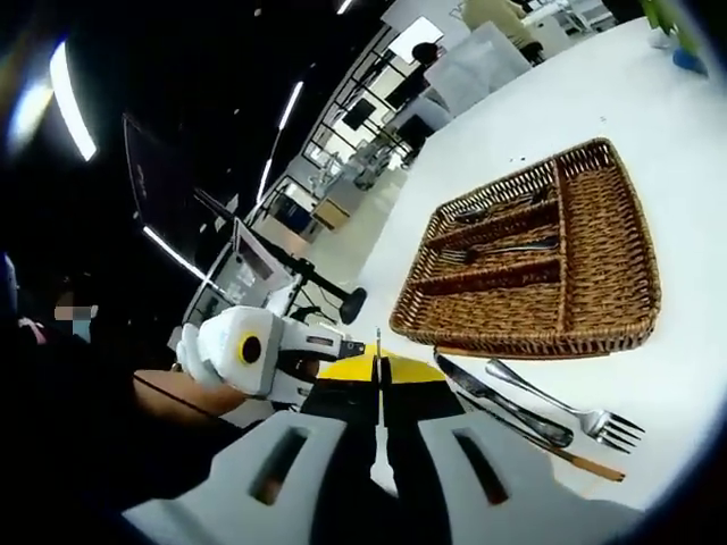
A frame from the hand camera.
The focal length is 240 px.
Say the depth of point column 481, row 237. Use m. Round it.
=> 0.35 metres
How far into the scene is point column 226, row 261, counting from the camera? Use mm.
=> 4892 millimetres
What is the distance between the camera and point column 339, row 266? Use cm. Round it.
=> 403 centimetres
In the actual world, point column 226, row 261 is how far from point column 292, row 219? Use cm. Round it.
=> 207 centimetres
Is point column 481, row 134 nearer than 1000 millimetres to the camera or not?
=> yes
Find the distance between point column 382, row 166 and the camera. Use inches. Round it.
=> 213 inches
